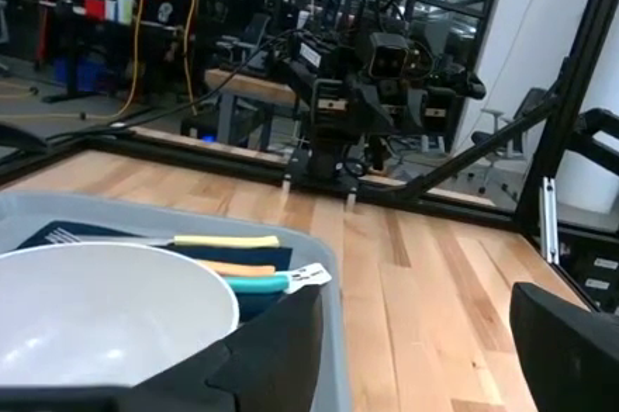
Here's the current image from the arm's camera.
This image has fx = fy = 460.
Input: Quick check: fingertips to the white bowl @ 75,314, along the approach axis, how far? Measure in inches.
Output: 6 inches
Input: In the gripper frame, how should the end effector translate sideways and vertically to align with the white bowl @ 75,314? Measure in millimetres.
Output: 200 millimetres to the left and 92 millimetres down
